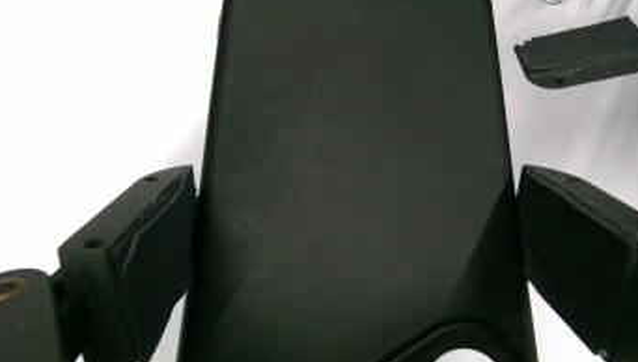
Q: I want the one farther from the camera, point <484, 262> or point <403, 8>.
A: point <403, 8>
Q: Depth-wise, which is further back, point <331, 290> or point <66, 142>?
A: point <66, 142>
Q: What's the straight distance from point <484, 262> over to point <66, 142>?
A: approx. 206 millimeters
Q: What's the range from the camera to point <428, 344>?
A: approx. 79 millimeters
